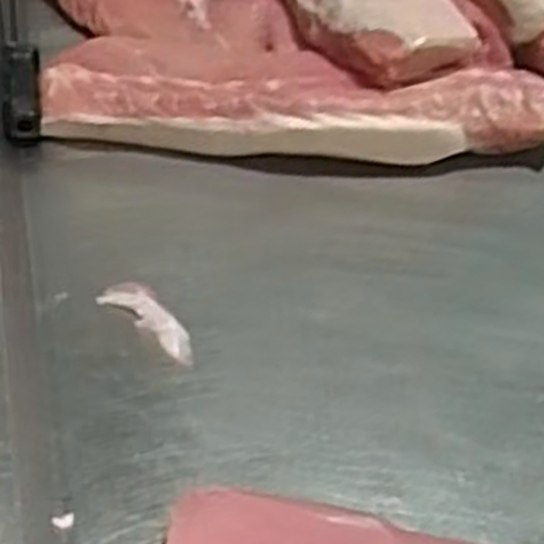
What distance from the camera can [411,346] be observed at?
771mm

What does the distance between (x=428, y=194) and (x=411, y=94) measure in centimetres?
9.3

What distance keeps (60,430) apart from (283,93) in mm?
372

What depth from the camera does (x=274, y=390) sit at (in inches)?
28.51

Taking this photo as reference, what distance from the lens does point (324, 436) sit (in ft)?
2.286

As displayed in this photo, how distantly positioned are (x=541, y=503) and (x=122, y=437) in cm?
28.6

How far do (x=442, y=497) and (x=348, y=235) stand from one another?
0.273 metres

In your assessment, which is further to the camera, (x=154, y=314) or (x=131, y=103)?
(x=131, y=103)

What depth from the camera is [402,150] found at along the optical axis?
90.9 cm

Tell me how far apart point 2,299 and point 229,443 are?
20.6cm

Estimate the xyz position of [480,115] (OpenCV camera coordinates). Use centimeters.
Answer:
(18.9, -14.3, 90.4)

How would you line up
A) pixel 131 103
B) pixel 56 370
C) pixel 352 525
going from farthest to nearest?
pixel 131 103, pixel 56 370, pixel 352 525

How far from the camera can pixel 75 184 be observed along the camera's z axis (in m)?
0.864

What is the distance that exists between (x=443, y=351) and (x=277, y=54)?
0.339 m

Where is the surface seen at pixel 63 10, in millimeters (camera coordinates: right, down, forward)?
(-230, -288, 1064)

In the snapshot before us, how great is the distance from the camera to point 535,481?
68.5cm

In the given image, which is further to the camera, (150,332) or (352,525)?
(150,332)

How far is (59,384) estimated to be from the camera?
0.685 m

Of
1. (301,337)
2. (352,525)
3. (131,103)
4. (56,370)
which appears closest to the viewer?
(352,525)

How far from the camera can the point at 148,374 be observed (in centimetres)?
71.2

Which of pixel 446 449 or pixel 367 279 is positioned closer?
pixel 446 449

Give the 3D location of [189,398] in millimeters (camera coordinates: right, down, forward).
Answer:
(-59, 91, 706)

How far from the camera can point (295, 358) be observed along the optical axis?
0.751 m
